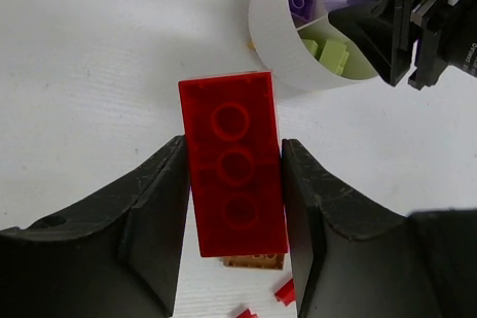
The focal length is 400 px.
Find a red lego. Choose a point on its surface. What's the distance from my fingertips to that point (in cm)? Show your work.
Where the fingertips would meet: pixel (234, 146), depth ≈ 14.9 cm
Red lego: pixel (230, 127), depth ≈ 13.9 cm
Ahead = object depth − fingertip depth = 13.9 − 14.9 = -1.0 cm
Right of the fingertips ≈ -0.1 cm
Down from the fingertips ≈ -0.8 cm
Distance = √(ahead² + right² + down²) = √((-1.0)² + (-0.1)² + (-0.8)²) = 1.3 cm
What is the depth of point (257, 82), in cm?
13.6
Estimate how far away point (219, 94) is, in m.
0.137
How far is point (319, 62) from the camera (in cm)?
37.9
